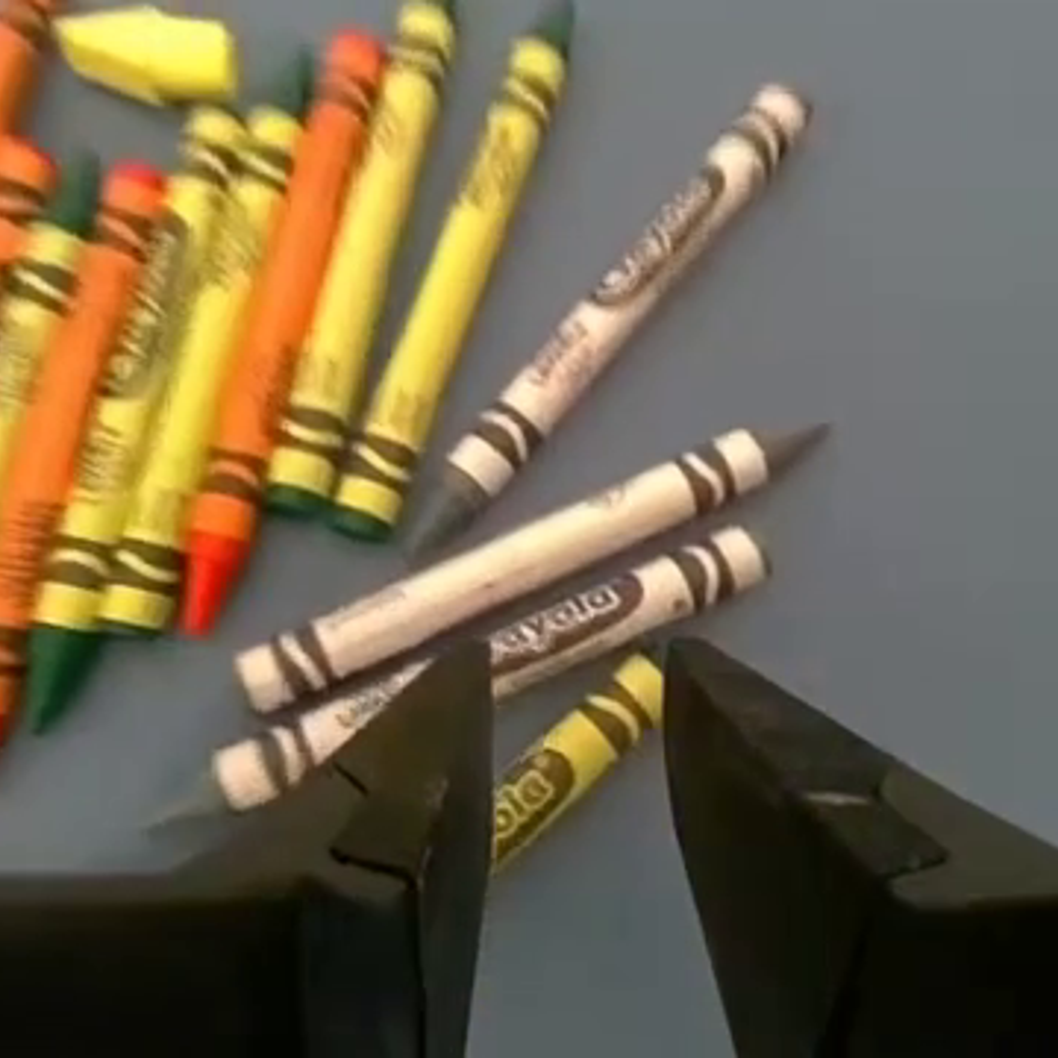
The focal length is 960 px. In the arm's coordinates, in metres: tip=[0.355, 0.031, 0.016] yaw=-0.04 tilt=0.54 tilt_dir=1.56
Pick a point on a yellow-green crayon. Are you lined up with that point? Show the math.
Yellow-green crayon: at (559, 768)
Going straight down, the gripper lands at: (579, 690)
Error right in the image ≈ -0.004 m
Error up in the image ≈ -0.010 m
Image right, in the arm's axes = (cos(yaw), sin(yaw)) = (cos(-0.04), sin(-0.04)) = (0.999, -0.040)
Image up, in the arm's axes = (-sin(yaw), cos(yaw)) = (0.040, 0.999)
Move = error right * image right + error up * image up = -0.004 * (0.999, -0.040) + (-0.010) * (0.040, 0.999) = (-0.004, -0.010) m
New position = tip + move = (0.355, 0.031) + (-0.004, -0.010) = (0.351, 0.021) m
Distance to move = sqrt((-0.004)^2 + (-0.010)^2) = 0.011 m
Lined up (within 0.02 m)? 0.011 < 0.02, so yes
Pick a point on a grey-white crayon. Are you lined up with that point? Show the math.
Grey-white crayon: at (518, 421)
Going straight down, the gripper lands at: (579, 690)
Error right in the image ≈ -0.008 m
Error up in the image ≈ 0.037 m
Image right, in the arm's axes = (cos(yaw), sin(yaw)) = (cos(-0.04), sin(-0.04)) = (0.999, -0.040)
Image up, in the arm's axes = (-sin(yaw), cos(yaw)) = (0.040, 0.999)
Move = error right * image right + error up * image up = -0.008 * (0.999, -0.040) + 0.037 * (0.040, 0.999) = (-0.007, 0.037) m
New position = tip + move = (0.355, 0.031) + (-0.007, 0.037) = (0.348, 0.068) m
Distance to move = sqrt((-0.007)^2 + 0.037^2) = 0.038 m
Lined up (within 0.02 m)? 0.038 >= 0.02, so no
